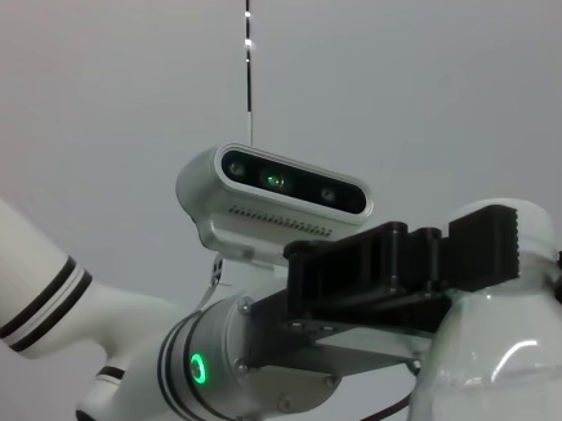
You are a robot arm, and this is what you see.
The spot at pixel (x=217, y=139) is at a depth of 0.806m.
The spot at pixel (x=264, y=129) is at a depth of 0.809m.
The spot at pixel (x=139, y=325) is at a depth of 0.459m.
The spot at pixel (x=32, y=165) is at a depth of 0.794m.
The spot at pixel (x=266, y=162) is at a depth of 0.323m.
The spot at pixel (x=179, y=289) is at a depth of 0.812m.
